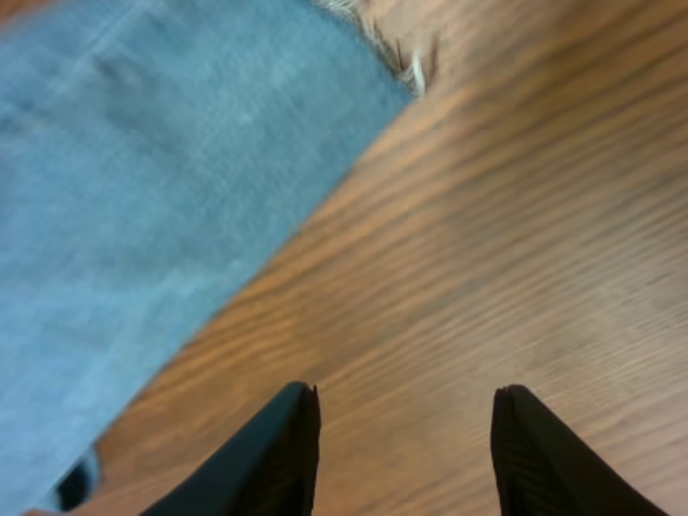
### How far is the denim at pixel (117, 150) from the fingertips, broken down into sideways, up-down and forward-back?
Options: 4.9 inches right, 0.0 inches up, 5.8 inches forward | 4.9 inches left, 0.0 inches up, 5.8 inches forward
4.9 inches left, 0.0 inches up, 5.8 inches forward

